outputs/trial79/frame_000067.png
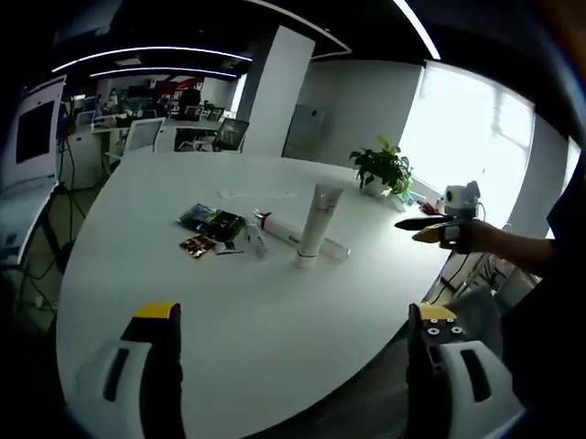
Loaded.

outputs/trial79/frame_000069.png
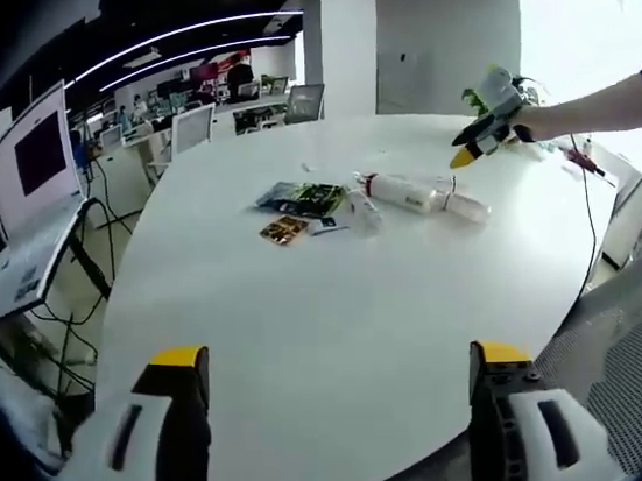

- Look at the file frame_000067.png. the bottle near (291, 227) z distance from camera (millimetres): 470
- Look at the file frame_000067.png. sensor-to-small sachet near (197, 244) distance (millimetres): 372
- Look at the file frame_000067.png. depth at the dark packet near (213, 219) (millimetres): 459
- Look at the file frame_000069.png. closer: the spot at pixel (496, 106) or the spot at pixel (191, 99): spot at pixel (496, 106)
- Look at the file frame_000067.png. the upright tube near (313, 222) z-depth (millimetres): 358
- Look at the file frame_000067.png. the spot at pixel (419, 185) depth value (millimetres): 2130
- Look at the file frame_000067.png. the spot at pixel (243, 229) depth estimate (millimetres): 469
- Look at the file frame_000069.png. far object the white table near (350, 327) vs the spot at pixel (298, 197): spot at pixel (298, 197)
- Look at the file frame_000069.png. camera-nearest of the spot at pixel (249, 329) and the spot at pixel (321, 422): spot at pixel (321, 422)
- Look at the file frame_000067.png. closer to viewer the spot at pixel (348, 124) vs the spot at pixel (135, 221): spot at pixel (135, 221)
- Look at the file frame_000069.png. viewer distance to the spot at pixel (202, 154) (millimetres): 838
